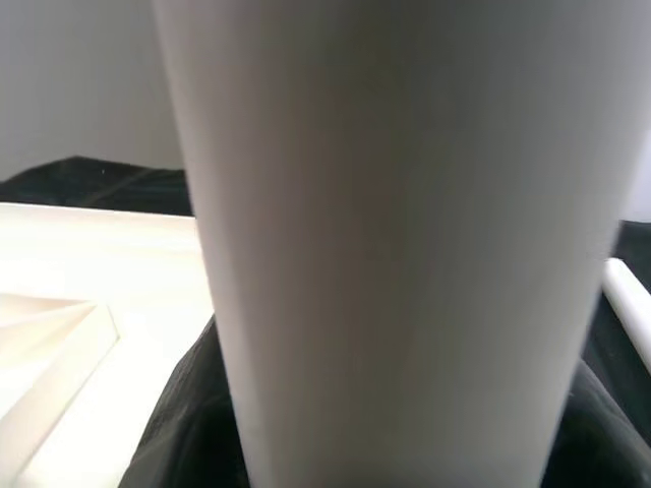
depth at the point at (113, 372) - 265 millimeters
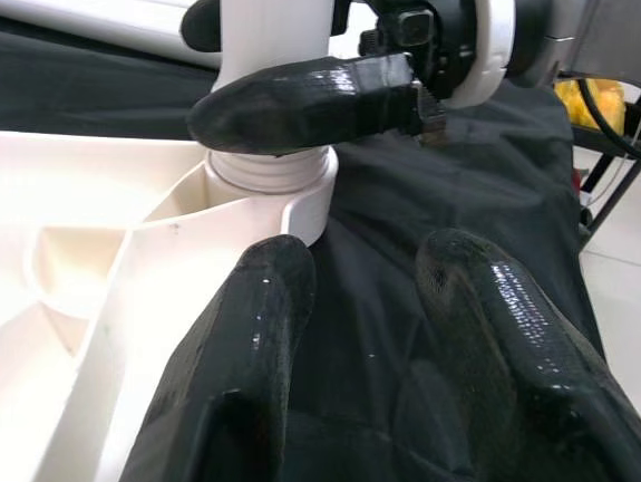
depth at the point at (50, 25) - 315 millimeters
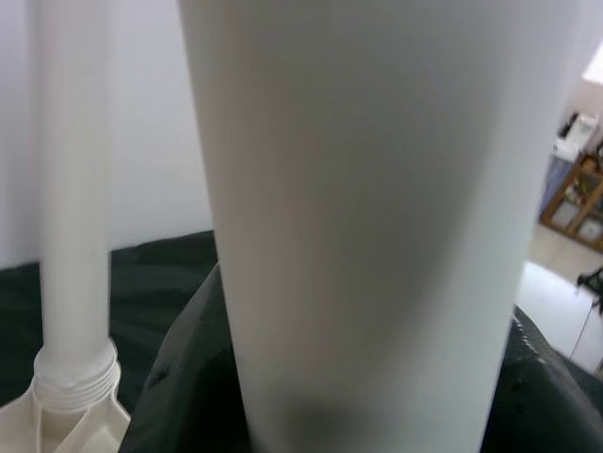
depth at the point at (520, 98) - 47 millimeters
